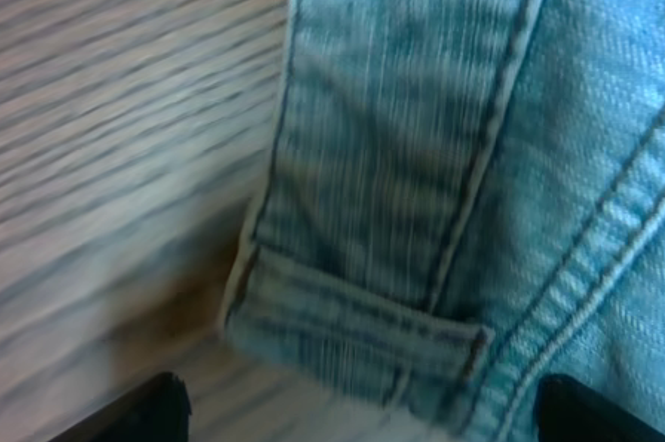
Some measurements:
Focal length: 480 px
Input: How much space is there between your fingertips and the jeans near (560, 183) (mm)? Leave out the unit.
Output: 67
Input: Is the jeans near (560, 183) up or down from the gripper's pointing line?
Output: up
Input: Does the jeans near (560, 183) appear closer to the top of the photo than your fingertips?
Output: yes
